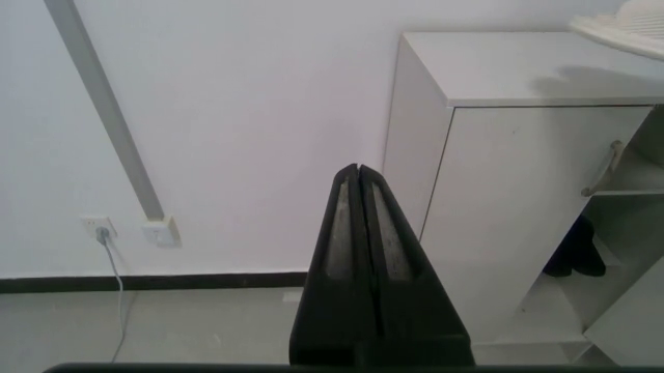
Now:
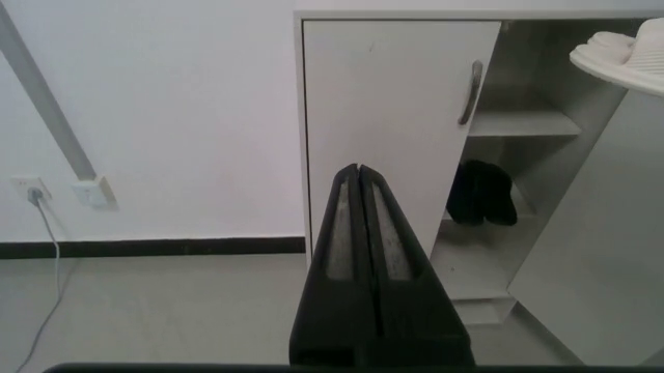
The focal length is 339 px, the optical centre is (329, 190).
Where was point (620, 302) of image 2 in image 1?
out of view
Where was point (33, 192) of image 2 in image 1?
[101, 231]
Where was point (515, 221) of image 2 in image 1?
[603, 272]
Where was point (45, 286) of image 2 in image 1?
[108, 321]
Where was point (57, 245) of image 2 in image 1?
[119, 278]
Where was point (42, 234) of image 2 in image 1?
[106, 269]
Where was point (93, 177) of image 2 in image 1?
[162, 218]
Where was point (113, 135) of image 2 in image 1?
[188, 179]
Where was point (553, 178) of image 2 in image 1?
[647, 230]
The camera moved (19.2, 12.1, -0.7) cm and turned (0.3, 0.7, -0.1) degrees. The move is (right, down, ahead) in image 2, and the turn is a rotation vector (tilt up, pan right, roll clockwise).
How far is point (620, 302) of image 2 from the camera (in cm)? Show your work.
Same point in image 1: out of view, so can't triangulate
Estimated depth ≈ 65.3 cm
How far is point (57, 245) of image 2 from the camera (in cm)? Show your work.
Same point in image 1: (119, 278)
Lens distortion: small
With the camera's turn undone = (119, 278) rotated by (-0.3, -0.7, 0.1) degrees = (113, 280)
Shift in x = 113 - 57 = 56 px
Pixels from centre = 113 - 329 = -216 px
Depth = (focal length · move right - pixels from centre · move ahead) / shift = (339 · 19.2 - (-216) · (-0.7)) / 56 = (6508.8 - 151.2) / 56 = 6357.6 / 56 = 113.5 cm
